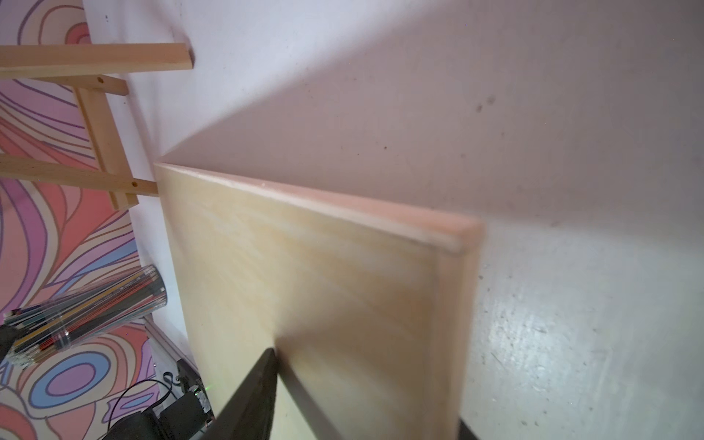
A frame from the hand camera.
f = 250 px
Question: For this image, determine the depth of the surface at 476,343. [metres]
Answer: 0.155 metres

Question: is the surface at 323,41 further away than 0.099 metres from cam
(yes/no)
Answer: yes

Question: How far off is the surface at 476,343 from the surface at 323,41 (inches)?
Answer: 8.4 inches

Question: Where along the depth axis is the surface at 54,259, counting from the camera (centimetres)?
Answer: 48.9 centimetres

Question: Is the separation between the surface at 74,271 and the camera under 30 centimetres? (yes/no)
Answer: no

